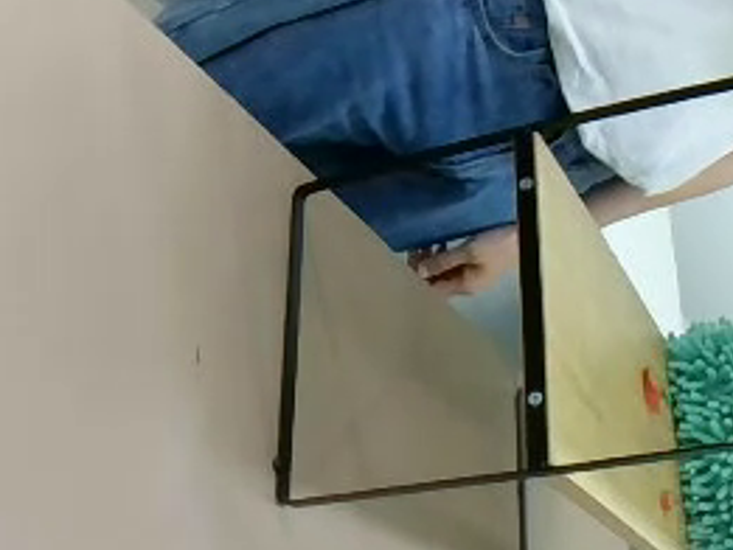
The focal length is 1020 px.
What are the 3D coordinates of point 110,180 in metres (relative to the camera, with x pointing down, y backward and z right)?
(-0.048, -0.485, -0.124)

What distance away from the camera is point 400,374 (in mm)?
727

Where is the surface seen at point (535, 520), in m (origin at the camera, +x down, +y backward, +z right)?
(0.230, -0.931, 0.160)

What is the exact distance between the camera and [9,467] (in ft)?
1.272

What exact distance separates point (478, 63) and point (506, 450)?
0.341 m

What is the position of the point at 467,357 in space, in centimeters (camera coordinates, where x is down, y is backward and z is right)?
(6.9, -85.3, 8.5)

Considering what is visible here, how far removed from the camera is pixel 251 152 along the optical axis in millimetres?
610

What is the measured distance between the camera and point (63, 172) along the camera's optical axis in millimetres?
457

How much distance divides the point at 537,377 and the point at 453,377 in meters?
0.323

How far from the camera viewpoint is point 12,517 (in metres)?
0.383

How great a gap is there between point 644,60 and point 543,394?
39.5 cm

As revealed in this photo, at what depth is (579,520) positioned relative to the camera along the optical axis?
3.493ft

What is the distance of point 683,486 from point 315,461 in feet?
1.158

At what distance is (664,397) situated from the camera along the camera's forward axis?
29.39 inches

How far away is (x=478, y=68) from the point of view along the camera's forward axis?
822 millimetres

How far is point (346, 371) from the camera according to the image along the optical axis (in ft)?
2.162
